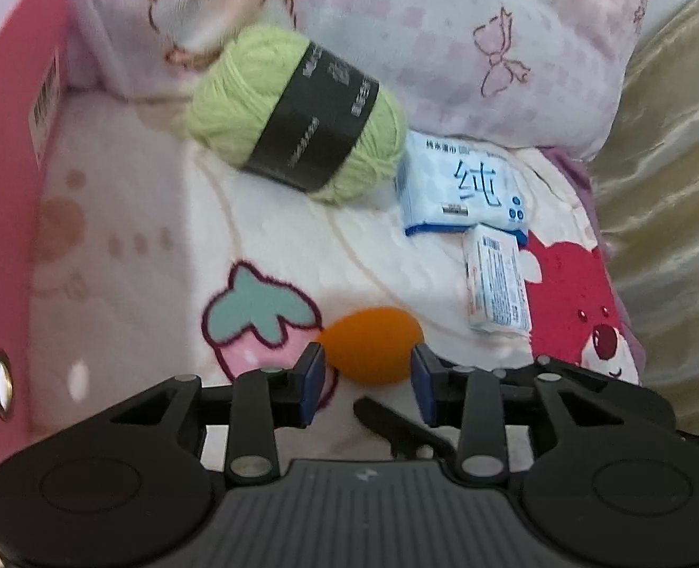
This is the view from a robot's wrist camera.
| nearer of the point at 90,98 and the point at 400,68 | The point at 90,98 |
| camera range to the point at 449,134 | 31.0cm |
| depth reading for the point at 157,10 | 15.8cm |
